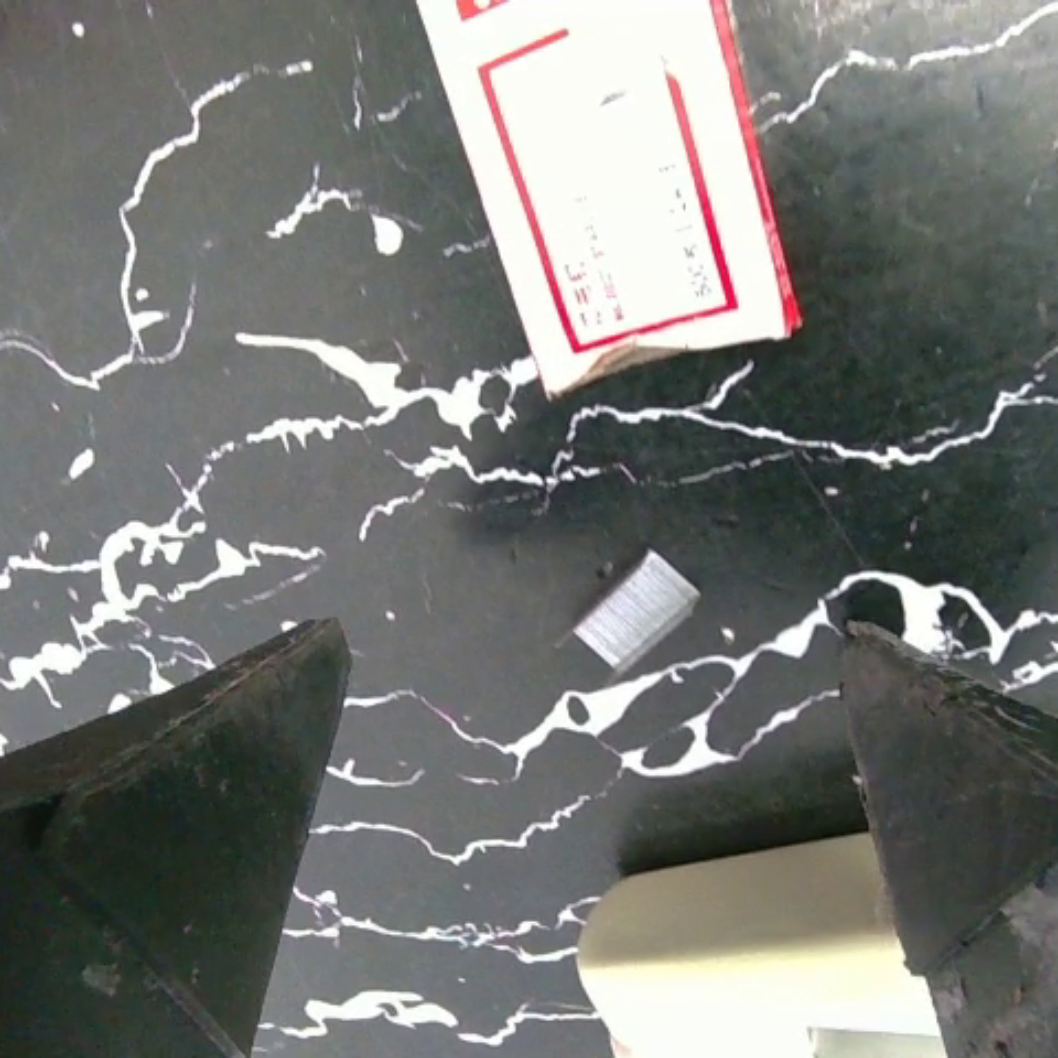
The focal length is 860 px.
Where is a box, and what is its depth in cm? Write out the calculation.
Location: (605, 122)
Edges: (482, 199), (751, 130)
Apparent size = √((751 − 482)² + (199 − 130)²) = 278 px
Real size ≈ 4.0 cm
Depth = focal length × real size / apparent size = 860 × 4.0 / 278 = 12.4 cm
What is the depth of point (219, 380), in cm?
16.8
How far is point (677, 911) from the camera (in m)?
0.165
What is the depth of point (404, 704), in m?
0.190
